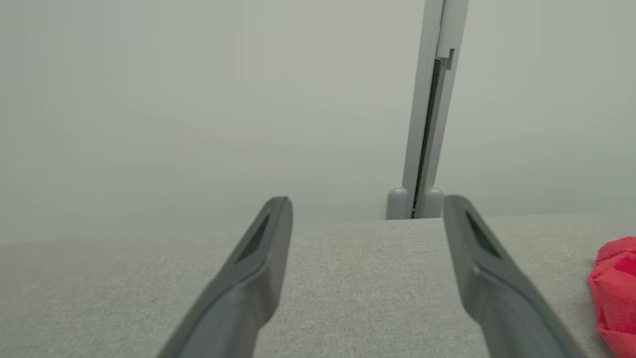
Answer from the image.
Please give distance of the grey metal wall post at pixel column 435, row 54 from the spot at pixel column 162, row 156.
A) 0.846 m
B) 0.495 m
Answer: B)
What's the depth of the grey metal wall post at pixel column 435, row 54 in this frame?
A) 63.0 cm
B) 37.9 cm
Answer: A)
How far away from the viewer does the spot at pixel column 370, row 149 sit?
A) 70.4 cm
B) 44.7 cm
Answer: A)
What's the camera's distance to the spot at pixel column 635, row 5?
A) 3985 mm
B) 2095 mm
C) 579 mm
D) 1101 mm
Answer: C)
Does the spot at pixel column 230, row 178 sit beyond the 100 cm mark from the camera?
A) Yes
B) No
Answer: B)
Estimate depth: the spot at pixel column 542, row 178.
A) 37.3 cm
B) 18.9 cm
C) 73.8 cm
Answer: C)
